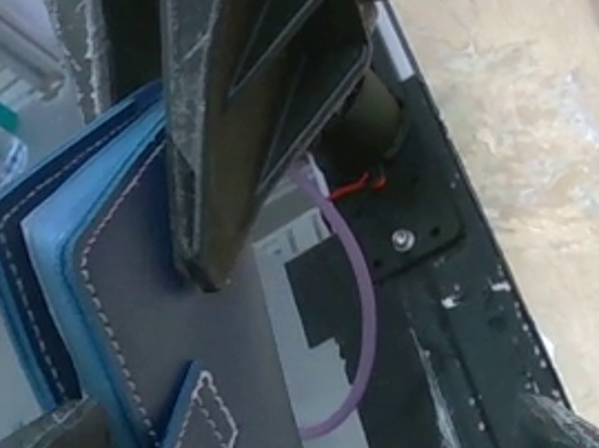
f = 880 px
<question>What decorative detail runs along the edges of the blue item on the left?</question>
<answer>A line of light-coloured stitching runs along its edges.</answer>
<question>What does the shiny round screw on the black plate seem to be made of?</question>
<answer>Metal</answer>
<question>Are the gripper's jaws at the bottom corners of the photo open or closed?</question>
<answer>Open</answer>
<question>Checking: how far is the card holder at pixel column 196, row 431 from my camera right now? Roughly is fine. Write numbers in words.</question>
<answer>Six inches.</answer>
